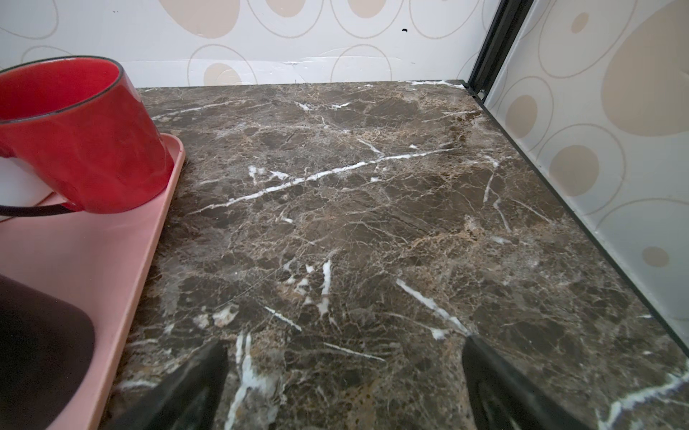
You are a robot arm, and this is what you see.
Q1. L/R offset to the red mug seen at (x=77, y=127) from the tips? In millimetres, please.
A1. 168mm to the left

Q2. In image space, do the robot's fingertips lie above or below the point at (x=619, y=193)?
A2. below

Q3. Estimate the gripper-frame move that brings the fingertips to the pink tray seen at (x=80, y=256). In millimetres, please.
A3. 198mm to the left, 21mm down, 89mm forward

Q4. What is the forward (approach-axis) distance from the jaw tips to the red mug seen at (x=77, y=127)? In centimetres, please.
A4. 10.0cm

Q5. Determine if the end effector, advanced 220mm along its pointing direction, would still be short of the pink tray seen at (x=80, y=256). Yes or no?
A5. no

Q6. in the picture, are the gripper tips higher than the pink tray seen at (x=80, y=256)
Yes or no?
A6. no

